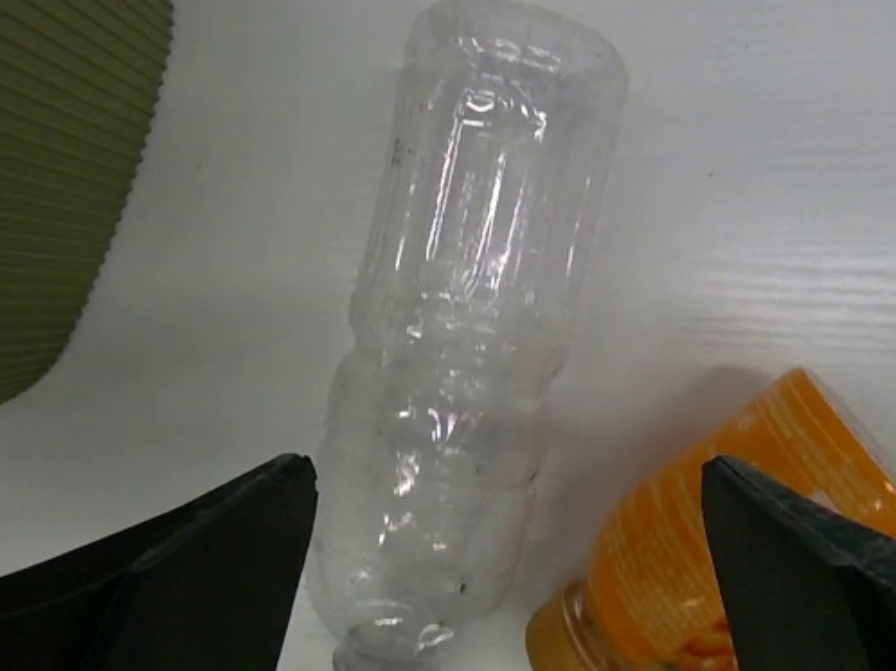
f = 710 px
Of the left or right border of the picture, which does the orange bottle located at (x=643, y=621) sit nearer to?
Right.
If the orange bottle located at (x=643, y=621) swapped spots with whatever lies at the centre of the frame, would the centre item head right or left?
Right.
